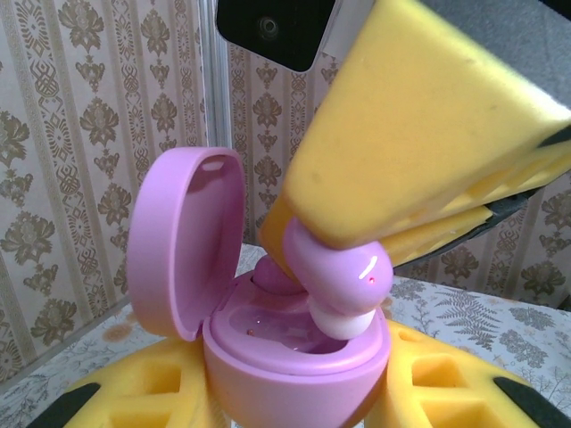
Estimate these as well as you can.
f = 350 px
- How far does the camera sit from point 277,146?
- 75.7 centimetres
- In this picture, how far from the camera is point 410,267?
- 72.6 centimetres
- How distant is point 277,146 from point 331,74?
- 18.6 centimetres
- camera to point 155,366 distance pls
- 6.7 centimetres
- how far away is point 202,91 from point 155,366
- 74.9 centimetres
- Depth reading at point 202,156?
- 6.5 centimetres
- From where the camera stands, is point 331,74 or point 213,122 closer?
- point 331,74
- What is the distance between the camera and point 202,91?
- 73.8 centimetres
